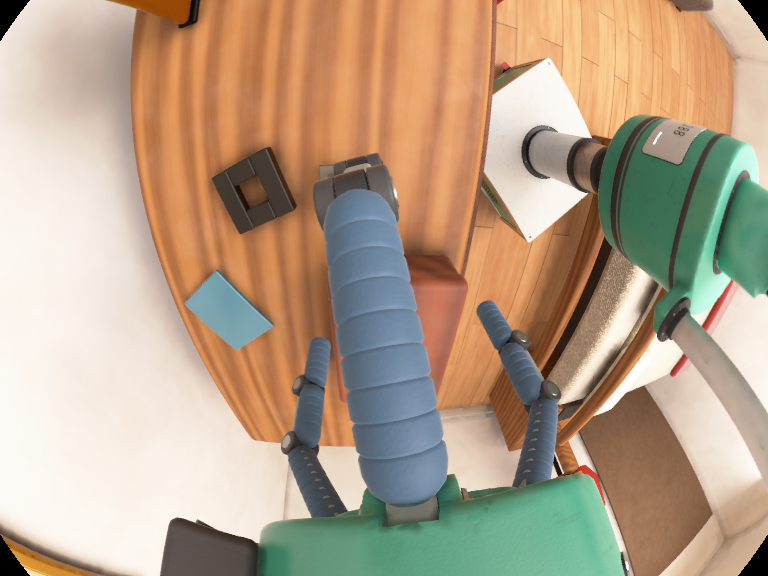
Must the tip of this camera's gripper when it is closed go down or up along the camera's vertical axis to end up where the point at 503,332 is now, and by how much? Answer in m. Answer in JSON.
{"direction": "down", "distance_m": 0.029}

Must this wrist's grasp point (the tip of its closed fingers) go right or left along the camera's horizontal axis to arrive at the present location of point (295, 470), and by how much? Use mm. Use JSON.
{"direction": "left", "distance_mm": 49}

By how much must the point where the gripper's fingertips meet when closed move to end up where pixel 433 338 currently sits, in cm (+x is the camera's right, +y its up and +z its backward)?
(5.7, -6.5, -16.2)

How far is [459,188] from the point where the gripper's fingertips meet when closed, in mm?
214

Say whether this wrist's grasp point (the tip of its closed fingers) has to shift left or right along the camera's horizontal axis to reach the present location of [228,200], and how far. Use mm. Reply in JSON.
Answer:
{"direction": "left", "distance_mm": 198}

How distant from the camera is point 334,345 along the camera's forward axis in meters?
0.338

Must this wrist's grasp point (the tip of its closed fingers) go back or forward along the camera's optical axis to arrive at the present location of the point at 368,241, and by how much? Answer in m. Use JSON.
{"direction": "back", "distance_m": 0.127}

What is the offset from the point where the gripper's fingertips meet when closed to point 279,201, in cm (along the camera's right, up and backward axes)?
(-13.0, 10.1, -12.4)

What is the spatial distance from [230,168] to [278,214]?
0.085 metres

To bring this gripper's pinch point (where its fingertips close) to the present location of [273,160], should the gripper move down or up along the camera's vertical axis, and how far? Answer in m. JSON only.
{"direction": "up", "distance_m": 0.145}

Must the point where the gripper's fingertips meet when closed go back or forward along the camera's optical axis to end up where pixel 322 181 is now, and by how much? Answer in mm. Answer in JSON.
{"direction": "back", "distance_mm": 117}

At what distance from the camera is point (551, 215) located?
90.4 centimetres

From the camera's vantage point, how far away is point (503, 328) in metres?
0.161

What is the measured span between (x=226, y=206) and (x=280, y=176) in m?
0.082

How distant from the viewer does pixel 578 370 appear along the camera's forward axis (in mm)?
1219

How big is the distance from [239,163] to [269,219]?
8.0 centimetres

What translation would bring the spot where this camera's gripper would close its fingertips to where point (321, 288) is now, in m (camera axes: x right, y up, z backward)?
(-0.096, -0.002, -0.216)

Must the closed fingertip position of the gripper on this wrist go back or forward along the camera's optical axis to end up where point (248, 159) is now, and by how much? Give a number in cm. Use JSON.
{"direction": "forward", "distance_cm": 9.2}

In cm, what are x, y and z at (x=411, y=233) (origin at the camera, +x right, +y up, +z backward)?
(3.6, 7.2, -35.5)

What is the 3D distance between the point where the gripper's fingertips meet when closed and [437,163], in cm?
20.6
